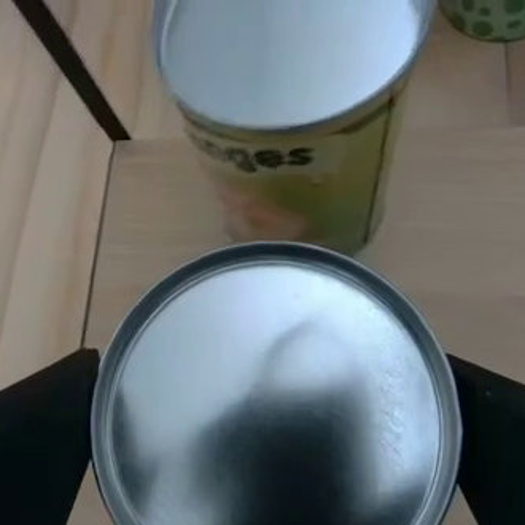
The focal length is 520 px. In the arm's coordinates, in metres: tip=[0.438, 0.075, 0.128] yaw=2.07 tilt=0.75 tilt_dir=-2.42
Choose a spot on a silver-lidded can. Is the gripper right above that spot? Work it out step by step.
Silver-lidded can: pixel (272, 404)
Going straight down, the gripper lands at: (277, 381)
Error right in the image ≈ 0.001 m
Error up in the image ≈ -0.007 m
Image right, in the arm's axes = (cos(yaw), sin(yaw)) = (cos(2.07), sin(2.07)) = (-0.479, 0.878)
Image up, in the arm's axes = (-sin(yaw), cos(yaw)) = (-0.878, -0.479)
Move = error right * image right + error up * image up = 0.001 * (-0.479, 0.878) + (-0.007) * (-0.878, -0.479) = (0.006, 0.004) m
Target = tip + move = (0.438, 0.075) + (0.006, 0.004) = (0.444, 0.079) m
Distance to move = sqrt(0.006^2 + 0.004^2) = 0.007 m
Lined up (within 0.02 m)? 0.007 < 0.02, so yes
